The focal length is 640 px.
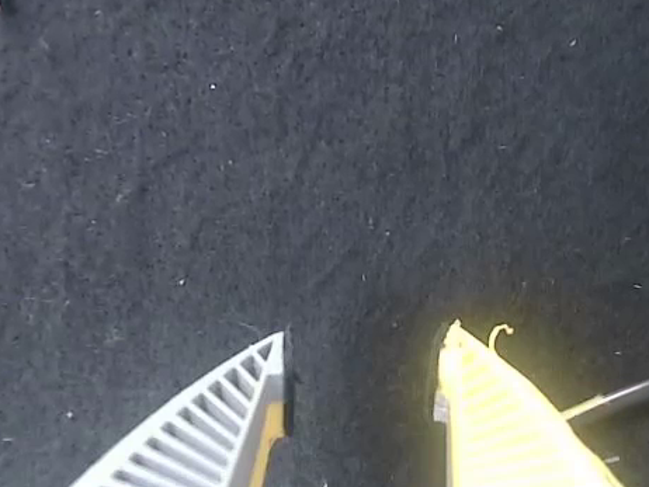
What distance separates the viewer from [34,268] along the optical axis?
165 millimetres

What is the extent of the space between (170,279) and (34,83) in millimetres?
65

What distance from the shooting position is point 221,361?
0.509ft

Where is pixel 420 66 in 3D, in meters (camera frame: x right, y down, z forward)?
(0.024, -0.045, 0.163)

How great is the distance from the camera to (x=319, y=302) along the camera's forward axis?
15.5cm

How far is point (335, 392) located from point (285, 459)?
0.063ft

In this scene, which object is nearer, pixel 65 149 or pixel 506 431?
pixel 506 431

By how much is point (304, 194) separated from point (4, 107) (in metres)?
0.083

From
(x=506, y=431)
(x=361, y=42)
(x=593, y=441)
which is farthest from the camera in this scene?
(x=361, y=42)

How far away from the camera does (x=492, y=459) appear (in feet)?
0.287

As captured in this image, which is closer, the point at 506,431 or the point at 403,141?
the point at 506,431

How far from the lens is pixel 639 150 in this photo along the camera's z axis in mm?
153

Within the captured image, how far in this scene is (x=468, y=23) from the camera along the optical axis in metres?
0.164

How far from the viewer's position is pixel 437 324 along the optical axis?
0.493ft

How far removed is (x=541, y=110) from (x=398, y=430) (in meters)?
0.085

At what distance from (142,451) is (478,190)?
0.098 meters

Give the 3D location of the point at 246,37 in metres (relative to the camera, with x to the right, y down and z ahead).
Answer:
(-0.020, -0.054, 0.170)

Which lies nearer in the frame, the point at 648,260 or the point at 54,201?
the point at 648,260

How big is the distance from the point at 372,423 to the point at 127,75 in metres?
0.109

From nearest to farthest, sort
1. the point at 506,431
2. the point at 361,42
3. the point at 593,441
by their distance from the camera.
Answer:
the point at 506,431 < the point at 593,441 < the point at 361,42

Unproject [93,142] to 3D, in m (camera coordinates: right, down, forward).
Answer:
(-0.059, -0.026, 0.169)

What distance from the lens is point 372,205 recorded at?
15.8 cm

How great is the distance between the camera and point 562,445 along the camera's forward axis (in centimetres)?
8.7
